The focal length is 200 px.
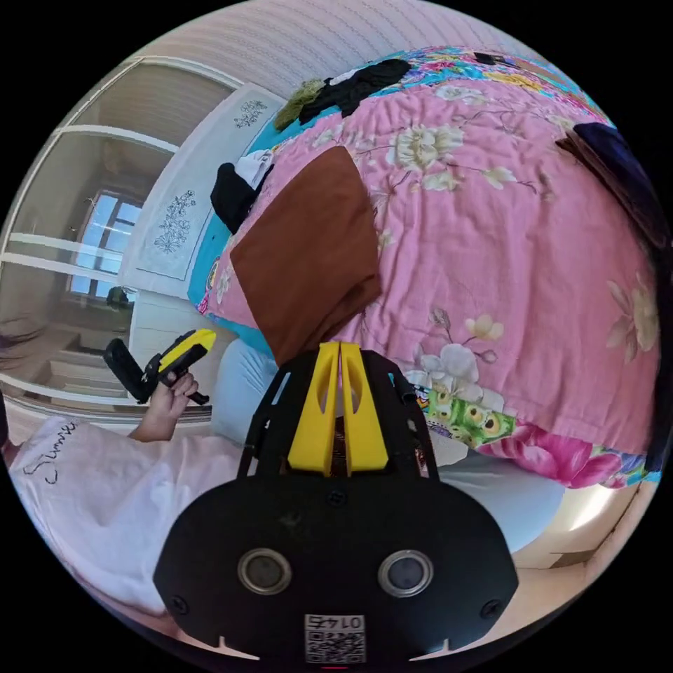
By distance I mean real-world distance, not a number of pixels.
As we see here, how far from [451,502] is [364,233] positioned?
0.910 feet

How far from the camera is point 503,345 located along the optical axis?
14.2 cm

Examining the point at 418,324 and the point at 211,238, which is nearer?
the point at 418,324

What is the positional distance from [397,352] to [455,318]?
7.1 cm

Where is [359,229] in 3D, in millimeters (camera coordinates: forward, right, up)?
(242, 28, 155)

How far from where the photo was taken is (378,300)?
222mm

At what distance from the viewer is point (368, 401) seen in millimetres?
80

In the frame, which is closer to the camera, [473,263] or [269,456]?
[269,456]

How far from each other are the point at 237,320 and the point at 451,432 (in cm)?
50.3

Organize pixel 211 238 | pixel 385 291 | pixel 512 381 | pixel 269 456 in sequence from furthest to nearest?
pixel 211 238
pixel 385 291
pixel 512 381
pixel 269 456

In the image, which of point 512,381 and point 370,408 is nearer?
point 370,408

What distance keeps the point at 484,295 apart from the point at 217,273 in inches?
28.76

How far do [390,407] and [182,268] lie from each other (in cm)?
118.4

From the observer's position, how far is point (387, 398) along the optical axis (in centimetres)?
8.1

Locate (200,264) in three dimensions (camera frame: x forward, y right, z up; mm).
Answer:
(768, -669, 379)

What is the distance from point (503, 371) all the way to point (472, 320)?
56 mm

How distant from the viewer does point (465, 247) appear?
165 millimetres

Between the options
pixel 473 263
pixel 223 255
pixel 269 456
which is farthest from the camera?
pixel 223 255

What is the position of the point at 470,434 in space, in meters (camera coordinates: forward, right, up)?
(0.170, 0.140, -0.097)

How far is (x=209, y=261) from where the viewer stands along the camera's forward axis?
27.38 inches

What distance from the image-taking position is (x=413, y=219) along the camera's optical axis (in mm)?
203

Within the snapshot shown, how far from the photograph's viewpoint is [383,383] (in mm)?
88

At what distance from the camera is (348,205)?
24.6cm
